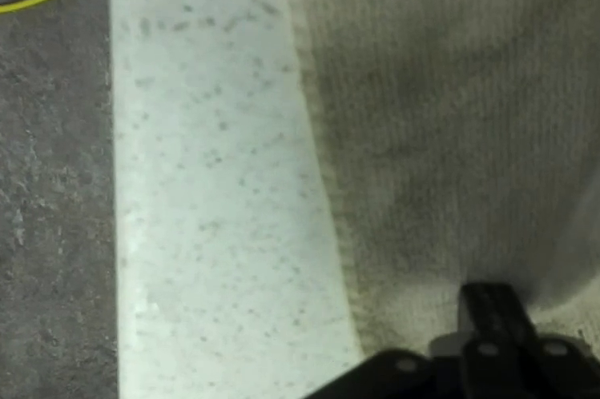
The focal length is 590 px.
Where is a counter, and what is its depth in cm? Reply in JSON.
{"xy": [222, 198], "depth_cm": 13.8}
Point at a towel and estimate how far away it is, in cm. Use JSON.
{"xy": [437, 135], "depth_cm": 14.1}
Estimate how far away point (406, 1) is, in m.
0.125
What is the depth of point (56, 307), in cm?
117.6
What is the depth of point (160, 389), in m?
0.164
